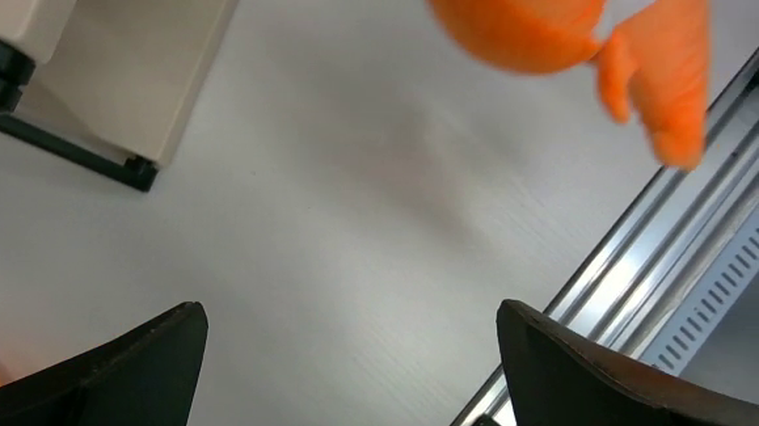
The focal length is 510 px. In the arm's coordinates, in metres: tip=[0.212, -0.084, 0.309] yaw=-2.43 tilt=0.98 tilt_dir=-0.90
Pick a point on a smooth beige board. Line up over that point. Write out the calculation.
Smooth beige board: at (367, 186)
Going straight down, the gripper lands at: (333, 308)
Offset right in the image ≈ 0.030 m
Offset up in the image ≈ 0.105 m
Image right, in the arm's axes = (cos(yaw), sin(yaw)) = (cos(-2.43), sin(-2.43)) = (-0.757, -0.653)
Image up, in the arm's axes = (-sin(yaw), cos(yaw)) = (0.653, -0.757)
Move = offset right * image right + offset up * image up = 0.030 * (-0.757, -0.653) + 0.105 * (0.653, -0.757) = (0.046, -0.099) m
New position = tip + move = (0.212, -0.084) + (0.046, -0.099) = (0.258, -0.183) m
Length of the move = sqrt(0.046^2 + (-0.099)^2) = 0.109 m
Lined up to begin with (within 0.02 m)? 0.109 >= 0.02, so no
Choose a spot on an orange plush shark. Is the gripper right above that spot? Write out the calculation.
Orange plush shark: at (532, 3)
Going straight down, the gripper lands at: (333, 308)
Offset right in the image ≈ 0.065 m
Offset up in the image ≈ 0.108 m
Image right, in the arm's axes = (cos(yaw), sin(yaw)) = (cos(-2.43), sin(-2.43)) = (-0.757, -0.653)
Image up, in the arm's axes = (-sin(yaw), cos(yaw)) = (0.653, -0.757)
Move = offset right * image right + offset up * image up = 0.065 * (-0.757, -0.653) + 0.108 * (0.653, -0.757) = (0.021, -0.124) m
New position = tip + move = (0.212, -0.084) + (0.021, -0.124) = (0.233, -0.208) m
Length of the move = sqrt(0.021^2 + (-0.124)^2) = 0.126 m
Lined up (within 0.02 m)? 0.126 >= 0.02, so no
